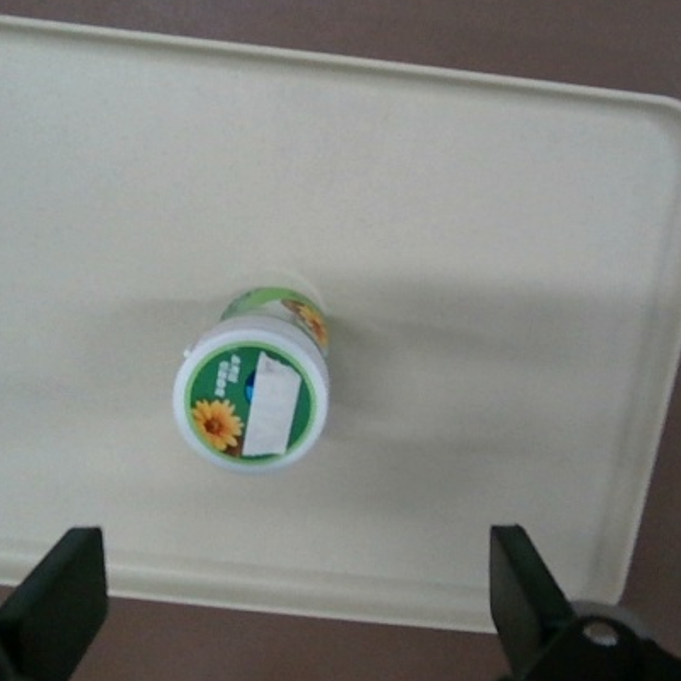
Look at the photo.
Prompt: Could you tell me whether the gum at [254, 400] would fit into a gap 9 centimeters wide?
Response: Yes

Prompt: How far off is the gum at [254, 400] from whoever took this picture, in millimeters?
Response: About 225 millimeters

